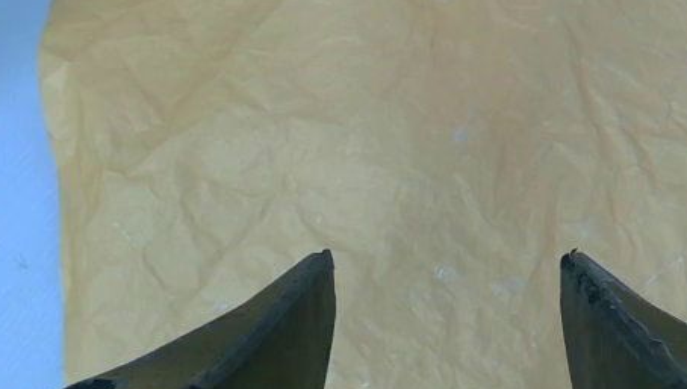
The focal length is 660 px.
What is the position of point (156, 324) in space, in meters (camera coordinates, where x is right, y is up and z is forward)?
(-0.083, -0.059, 0.315)

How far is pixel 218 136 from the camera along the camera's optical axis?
0.333 metres

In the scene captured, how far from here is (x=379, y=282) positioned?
0.302 metres

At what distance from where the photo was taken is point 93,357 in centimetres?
31.5

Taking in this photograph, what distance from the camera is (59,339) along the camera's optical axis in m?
0.325

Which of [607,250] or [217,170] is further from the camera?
[217,170]

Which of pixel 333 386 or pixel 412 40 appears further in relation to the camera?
pixel 412 40

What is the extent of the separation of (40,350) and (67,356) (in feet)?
0.048

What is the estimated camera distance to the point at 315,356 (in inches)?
5.07

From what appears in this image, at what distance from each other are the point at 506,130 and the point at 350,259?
3.88 inches

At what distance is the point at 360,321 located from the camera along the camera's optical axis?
298mm

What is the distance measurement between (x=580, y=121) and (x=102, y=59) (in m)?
0.246

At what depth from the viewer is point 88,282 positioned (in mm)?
327

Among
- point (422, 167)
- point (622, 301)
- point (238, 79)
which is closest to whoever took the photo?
point (622, 301)

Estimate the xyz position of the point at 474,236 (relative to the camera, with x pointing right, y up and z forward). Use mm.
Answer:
(62, -20, 302)

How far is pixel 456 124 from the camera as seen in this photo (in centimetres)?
32.1

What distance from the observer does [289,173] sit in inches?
12.77

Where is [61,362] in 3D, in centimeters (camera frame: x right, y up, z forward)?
(-12.5, -7.6, 32.1)

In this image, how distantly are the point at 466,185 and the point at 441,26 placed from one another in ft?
0.293

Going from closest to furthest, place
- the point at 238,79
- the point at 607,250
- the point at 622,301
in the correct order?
1. the point at 622,301
2. the point at 607,250
3. the point at 238,79

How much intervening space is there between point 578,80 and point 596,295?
23.6 cm

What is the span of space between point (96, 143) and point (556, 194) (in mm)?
225

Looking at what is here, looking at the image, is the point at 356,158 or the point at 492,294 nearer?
the point at 492,294
